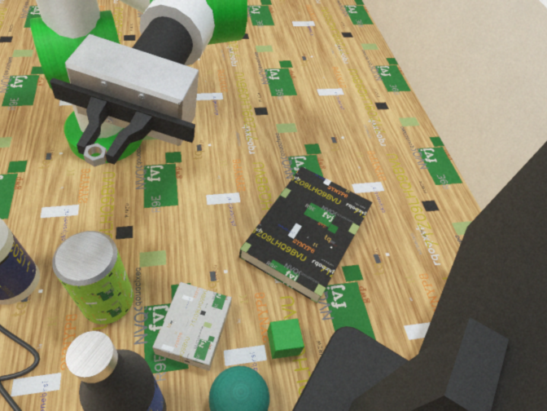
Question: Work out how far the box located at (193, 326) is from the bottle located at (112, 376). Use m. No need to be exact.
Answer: 0.21 m

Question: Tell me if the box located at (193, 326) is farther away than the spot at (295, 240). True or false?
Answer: false

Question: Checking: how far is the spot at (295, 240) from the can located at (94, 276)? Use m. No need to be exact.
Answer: 0.27 m

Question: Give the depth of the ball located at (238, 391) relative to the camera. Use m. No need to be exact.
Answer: 0.42 m

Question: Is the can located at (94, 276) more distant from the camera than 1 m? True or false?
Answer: false

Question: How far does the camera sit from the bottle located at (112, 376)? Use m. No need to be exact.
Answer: 0.29 m

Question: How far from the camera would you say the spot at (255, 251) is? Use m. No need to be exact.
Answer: 0.57 m

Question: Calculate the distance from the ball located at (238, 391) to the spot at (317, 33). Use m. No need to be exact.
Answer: 0.79 m

